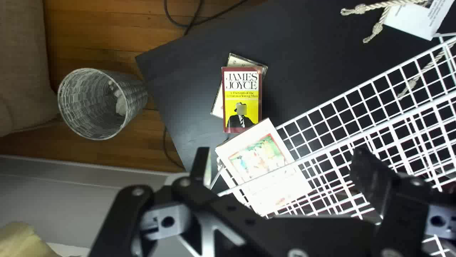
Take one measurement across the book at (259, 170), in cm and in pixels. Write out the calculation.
Actual size ≈ 19.8 cm
Edges: (237, 135), (282, 207)
Size in the image = √((282 − 237)² + (207 − 135)²) = 85 px
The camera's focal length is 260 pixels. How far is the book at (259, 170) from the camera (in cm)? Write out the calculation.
Depth = focal length × actual size / size in the image = 260 × 19.8 / 85 = 60.6 cm
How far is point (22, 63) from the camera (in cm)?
114.0
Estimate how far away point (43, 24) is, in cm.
125.0
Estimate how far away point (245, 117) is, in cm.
71.9
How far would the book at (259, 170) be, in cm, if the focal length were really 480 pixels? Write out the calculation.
Depth = focal length × actual size / size in the image = 480 × 19.8 / 85 = 111.8 cm
